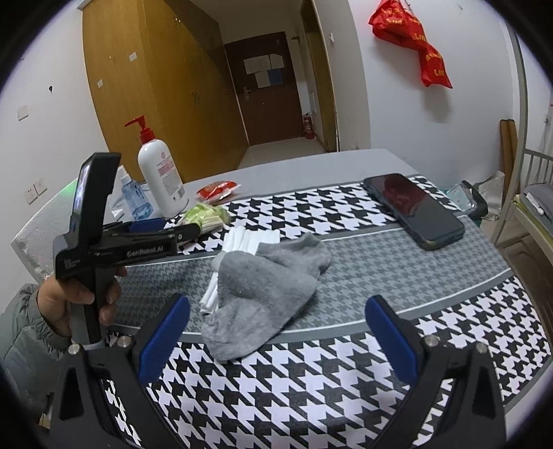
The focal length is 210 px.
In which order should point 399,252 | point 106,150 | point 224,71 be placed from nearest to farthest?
point 399,252 → point 106,150 → point 224,71

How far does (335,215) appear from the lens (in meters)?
0.27

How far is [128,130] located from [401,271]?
5.648ft

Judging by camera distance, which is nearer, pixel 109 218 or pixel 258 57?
pixel 109 218

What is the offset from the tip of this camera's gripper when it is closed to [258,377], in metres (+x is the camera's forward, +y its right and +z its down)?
(0.002, -0.015, 0.069)

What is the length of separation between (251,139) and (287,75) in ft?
4.51

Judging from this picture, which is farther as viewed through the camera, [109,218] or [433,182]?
[433,182]

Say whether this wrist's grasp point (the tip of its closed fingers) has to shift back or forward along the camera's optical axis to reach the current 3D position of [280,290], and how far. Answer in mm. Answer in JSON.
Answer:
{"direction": "forward", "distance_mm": 27}

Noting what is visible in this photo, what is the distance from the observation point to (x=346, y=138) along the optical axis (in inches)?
63.52

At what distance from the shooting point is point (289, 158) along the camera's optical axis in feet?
8.98

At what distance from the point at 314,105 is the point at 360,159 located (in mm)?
2882

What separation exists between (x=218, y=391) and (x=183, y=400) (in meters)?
0.03

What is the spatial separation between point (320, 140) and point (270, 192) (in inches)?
117.65

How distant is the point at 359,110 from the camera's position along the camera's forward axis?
1127mm

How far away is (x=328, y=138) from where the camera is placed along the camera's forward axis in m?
2.52

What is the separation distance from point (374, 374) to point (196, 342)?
0.15 meters

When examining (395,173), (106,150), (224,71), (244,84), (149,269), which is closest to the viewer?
(149,269)

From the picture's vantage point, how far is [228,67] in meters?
2.70

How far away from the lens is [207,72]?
1.84 meters

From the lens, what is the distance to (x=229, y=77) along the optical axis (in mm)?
2721

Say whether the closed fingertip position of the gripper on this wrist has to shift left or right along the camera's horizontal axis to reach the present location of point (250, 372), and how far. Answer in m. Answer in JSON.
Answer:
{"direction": "left", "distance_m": 0.021}

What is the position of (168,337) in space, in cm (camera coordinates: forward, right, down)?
(8.1, -5.1, 4.8)

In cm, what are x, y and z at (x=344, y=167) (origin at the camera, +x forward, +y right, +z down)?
(38.0, 12.9, -13.0)

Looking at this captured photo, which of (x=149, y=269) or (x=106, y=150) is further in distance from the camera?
(x=106, y=150)

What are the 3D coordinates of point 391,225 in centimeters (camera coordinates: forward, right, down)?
(23.0, 13.8, -1.2)

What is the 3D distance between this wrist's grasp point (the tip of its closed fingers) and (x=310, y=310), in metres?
0.06

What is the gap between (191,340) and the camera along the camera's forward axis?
16.5cm
